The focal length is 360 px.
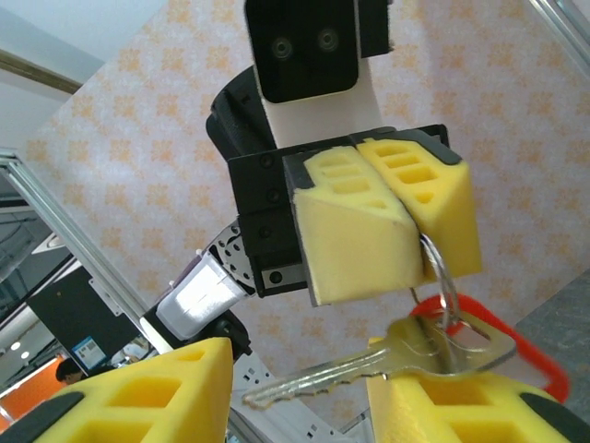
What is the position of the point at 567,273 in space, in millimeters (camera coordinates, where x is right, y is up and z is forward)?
(551, -113, 732)

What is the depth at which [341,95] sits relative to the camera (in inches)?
5.91

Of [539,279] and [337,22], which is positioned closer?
[337,22]

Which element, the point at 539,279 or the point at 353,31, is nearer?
the point at 353,31

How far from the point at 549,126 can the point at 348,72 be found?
74.9cm

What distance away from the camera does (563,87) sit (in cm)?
70.0

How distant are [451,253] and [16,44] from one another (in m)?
2.55

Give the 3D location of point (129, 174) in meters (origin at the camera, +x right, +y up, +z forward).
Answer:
(-0.362, 0.093, 0.767)

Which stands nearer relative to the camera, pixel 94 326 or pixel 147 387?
pixel 147 387

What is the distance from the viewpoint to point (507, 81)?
705 millimetres

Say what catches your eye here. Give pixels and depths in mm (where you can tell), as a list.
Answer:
- red tag (530, 355)
- thin metal keyring (442, 277)
- silver key (369, 371): 75 mm

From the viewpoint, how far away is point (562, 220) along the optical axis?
0.72 metres

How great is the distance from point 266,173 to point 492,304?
2.467ft

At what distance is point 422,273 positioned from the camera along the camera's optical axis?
8.2cm

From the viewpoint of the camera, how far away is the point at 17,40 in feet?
6.18

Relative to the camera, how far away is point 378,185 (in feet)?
0.33

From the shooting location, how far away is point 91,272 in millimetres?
762

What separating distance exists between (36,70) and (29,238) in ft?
12.03
